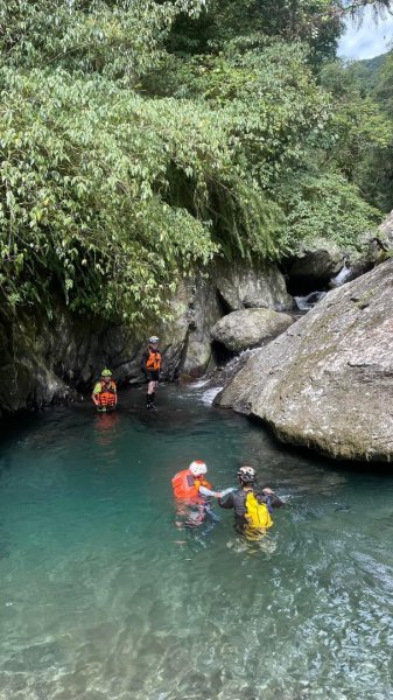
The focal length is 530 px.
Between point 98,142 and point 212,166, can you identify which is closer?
point 98,142

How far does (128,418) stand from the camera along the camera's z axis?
11234 mm

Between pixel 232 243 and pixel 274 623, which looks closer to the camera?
pixel 274 623

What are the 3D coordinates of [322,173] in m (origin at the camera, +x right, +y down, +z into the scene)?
(4.68, -6.56, 19.53)

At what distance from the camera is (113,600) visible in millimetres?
5094

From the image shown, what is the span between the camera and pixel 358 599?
498 cm

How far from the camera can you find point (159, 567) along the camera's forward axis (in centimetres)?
568

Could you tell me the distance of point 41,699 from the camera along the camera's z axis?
12.9 feet

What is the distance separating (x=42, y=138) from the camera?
6656 mm

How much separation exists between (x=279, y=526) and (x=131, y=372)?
26.1 ft

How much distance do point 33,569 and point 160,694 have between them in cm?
227

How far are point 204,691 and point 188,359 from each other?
10727 mm

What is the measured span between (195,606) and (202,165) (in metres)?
9.59

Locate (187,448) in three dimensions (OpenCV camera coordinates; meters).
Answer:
(-0.16, 1.73, 9.25)

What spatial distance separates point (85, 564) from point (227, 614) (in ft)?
5.78

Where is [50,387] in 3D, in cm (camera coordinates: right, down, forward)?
(-331, 86, 1192)

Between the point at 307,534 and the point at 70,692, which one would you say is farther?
the point at 307,534

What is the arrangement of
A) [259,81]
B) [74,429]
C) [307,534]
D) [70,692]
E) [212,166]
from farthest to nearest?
[259,81] → [212,166] → [74,429] → [307,534] → [70,692]

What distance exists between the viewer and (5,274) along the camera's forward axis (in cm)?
917

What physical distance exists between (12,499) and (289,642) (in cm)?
450

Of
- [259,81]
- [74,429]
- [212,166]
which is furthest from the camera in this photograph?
[259,81]

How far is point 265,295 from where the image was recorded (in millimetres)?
17312

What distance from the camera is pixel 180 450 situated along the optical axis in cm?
916
